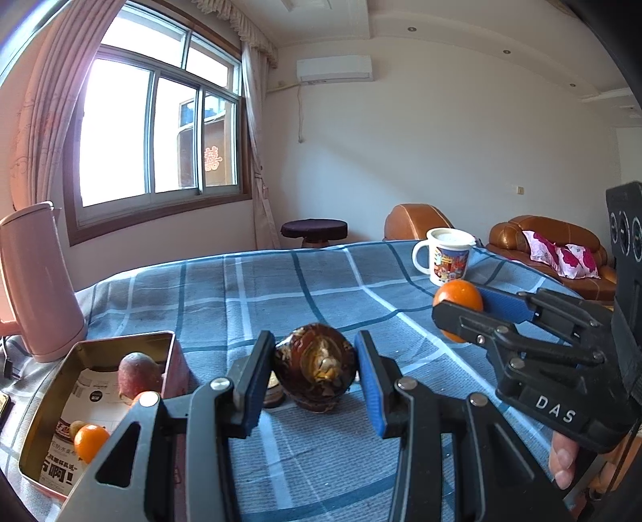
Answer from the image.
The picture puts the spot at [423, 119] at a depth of one hundred ninety-five centimetres.
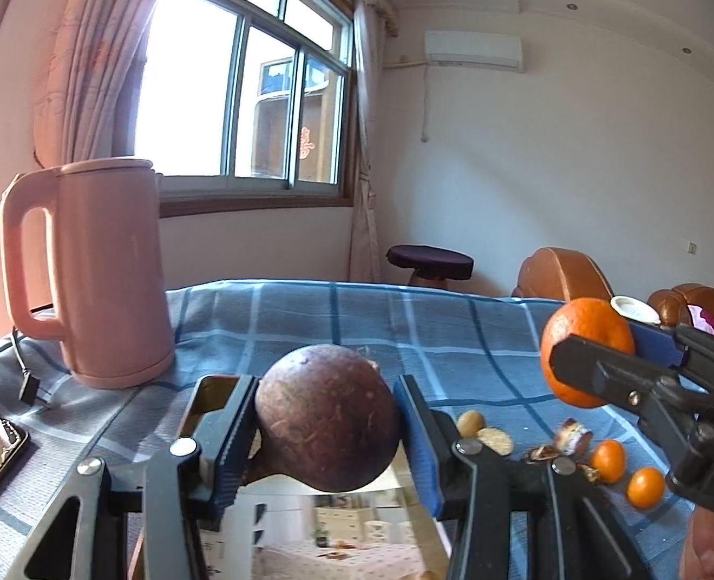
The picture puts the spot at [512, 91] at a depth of two hundred three centimetres.
